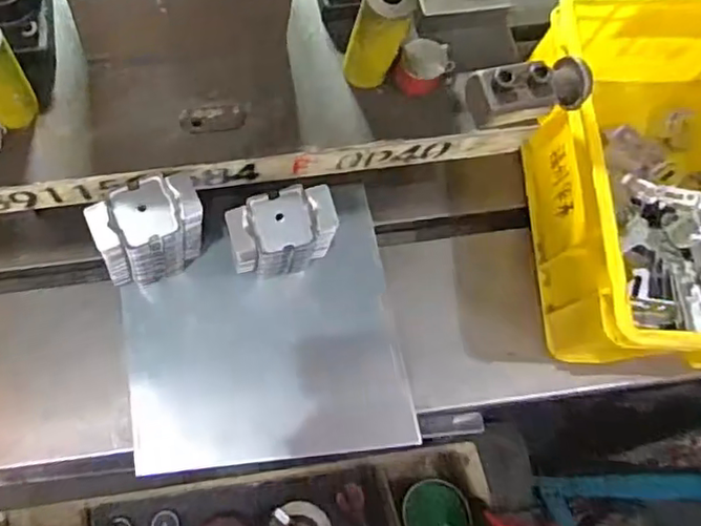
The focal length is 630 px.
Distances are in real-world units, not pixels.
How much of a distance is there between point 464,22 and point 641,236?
0.254 m

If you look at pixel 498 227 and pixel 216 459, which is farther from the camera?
pixel 498 227

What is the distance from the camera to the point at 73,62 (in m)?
0.520

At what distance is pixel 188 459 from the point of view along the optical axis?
577 mm

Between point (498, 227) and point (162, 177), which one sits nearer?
point (162, 177)

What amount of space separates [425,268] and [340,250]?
0.318 ft

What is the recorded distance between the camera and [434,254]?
68.4 centimetres

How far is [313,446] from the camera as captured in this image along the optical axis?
0.617 m

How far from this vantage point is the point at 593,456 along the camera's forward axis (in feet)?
5.391

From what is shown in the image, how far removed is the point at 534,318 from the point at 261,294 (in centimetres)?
27.4

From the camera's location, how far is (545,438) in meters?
1.691

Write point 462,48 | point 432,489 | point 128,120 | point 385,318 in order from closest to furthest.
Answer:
point 128,120 → point 462,48 → point 385,318 → point 432,489

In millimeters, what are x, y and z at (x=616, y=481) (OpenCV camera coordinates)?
(529, 451, 1459)

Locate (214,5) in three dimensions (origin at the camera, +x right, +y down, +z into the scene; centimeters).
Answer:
(-12.2, -22.8, 53.7)

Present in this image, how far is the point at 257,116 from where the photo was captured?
0.546 m

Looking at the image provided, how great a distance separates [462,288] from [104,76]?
0.411 metres

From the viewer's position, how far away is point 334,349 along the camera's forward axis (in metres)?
0.639

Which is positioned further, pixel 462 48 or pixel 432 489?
pixel 432 489

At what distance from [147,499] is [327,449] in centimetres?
21.6

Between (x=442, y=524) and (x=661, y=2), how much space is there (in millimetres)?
559

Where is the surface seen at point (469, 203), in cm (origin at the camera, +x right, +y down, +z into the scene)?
(11.9, -6.5, 71.2)

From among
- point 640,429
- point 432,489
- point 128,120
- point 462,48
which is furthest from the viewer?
point 640,429

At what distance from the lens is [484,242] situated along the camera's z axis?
68.8 cm
